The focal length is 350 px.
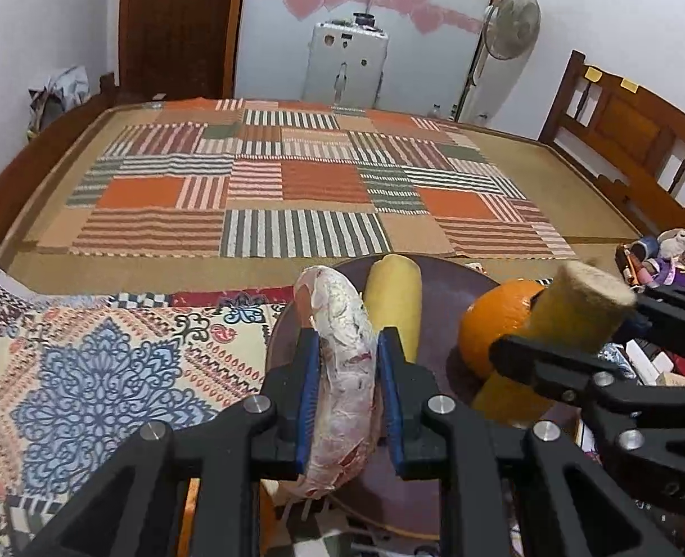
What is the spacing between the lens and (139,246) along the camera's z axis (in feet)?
1.62

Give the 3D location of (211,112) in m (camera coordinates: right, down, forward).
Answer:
(-0.405, -0.500, 0.916)

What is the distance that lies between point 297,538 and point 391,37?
6.952 feet

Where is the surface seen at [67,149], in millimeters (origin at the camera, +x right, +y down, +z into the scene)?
(-729, -319, 647)

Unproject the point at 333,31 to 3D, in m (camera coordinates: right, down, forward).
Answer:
(-0.047, -1.104, 1.270)

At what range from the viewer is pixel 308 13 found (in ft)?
4.75

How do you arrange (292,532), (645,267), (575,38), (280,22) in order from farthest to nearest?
(280,22) → (575,38) → (645,267) → (292,532)

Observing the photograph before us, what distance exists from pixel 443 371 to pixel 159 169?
0.72m

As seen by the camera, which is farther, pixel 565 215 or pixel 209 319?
pixel 565 215

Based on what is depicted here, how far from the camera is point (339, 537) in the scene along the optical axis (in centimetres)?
13.3

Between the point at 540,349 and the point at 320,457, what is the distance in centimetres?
8.4

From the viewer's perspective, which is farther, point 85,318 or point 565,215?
point 565,215

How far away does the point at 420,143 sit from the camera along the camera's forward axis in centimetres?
98.4

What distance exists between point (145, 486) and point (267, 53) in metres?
2.01

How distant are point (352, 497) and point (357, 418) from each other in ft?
0.19

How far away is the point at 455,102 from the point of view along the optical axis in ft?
6.39

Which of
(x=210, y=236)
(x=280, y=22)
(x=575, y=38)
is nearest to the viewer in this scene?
(x=210, y=236)

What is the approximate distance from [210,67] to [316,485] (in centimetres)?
259.1

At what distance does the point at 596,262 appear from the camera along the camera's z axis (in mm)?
708

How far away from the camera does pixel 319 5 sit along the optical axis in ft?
4.67

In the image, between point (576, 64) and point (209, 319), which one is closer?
point (209, 319)

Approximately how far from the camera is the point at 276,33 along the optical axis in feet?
4.92

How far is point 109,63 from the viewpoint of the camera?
171.1 centimetres
